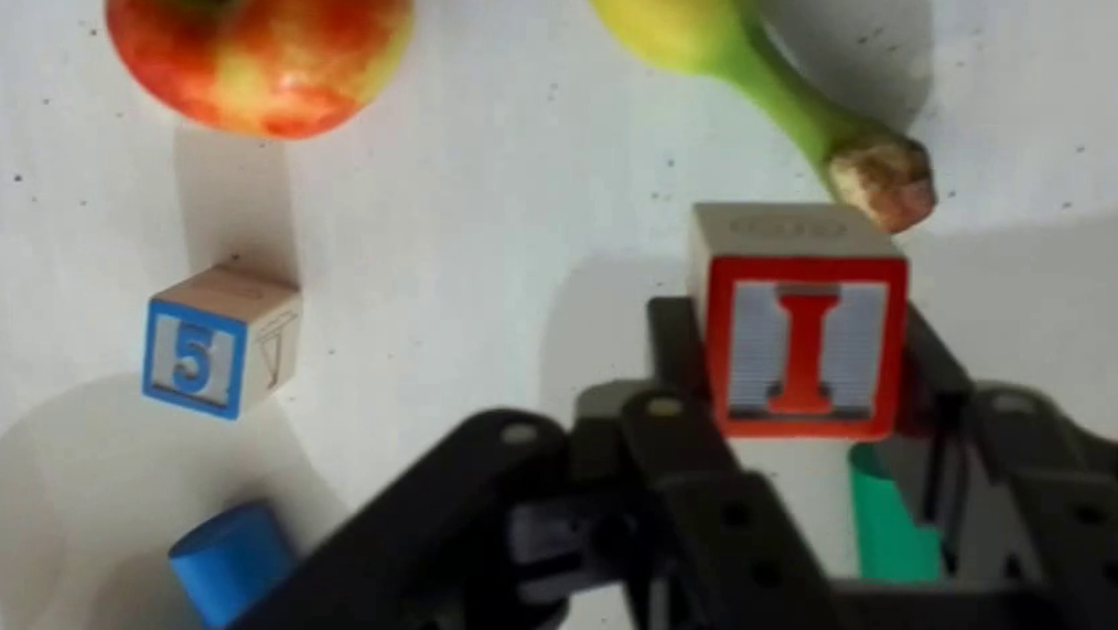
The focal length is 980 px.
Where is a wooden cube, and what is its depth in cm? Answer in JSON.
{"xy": [796, 284], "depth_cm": 14.4}
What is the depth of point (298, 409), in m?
0.300
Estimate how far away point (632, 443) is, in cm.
12.1
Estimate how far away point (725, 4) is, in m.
0.221
